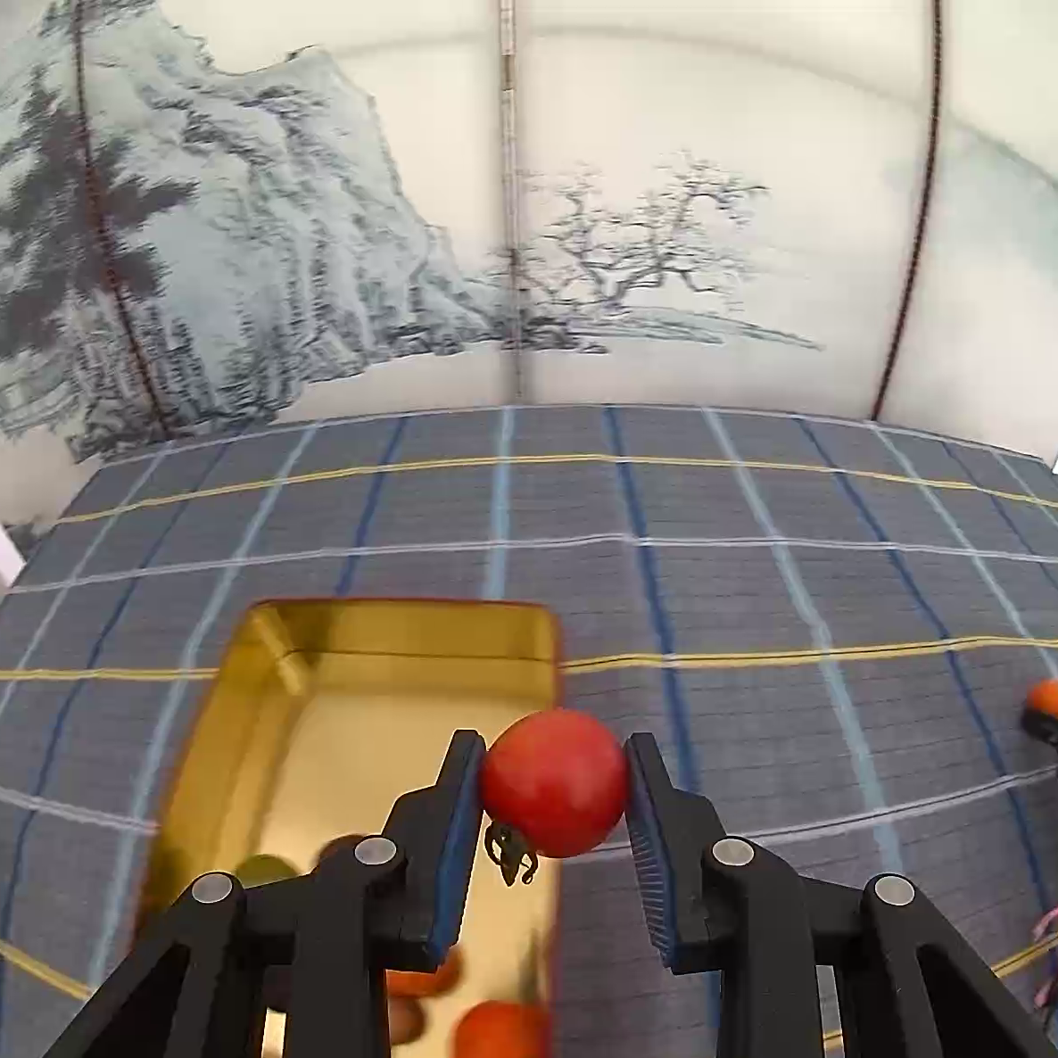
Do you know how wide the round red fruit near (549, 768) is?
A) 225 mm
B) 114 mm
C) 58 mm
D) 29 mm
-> D)
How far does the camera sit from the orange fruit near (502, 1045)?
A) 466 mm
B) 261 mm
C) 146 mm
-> C)
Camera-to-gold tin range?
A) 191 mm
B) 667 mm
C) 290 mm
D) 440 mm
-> C)
